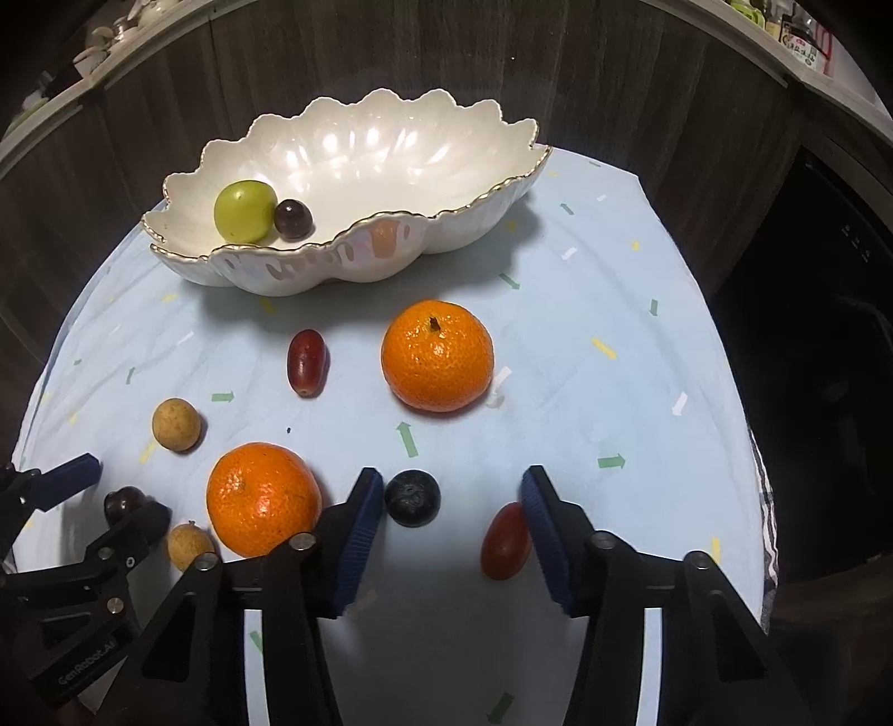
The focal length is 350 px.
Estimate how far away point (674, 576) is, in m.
0.063
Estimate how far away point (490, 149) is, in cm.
22.3
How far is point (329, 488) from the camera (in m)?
0.130
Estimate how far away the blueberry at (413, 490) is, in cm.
13.1
